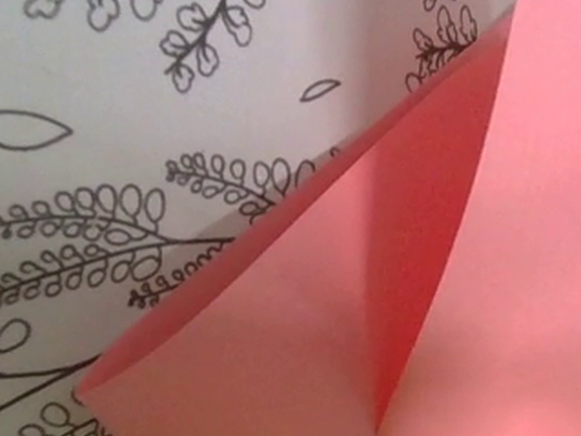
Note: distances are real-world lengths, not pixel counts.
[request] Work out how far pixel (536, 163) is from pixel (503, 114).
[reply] 0.008 m
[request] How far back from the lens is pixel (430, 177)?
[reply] 0.081 m
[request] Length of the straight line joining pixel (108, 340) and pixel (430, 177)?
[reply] 0.039 m
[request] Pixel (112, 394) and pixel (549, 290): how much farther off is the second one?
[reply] 0.021 m
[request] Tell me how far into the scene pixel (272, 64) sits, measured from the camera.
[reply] 0.074 m
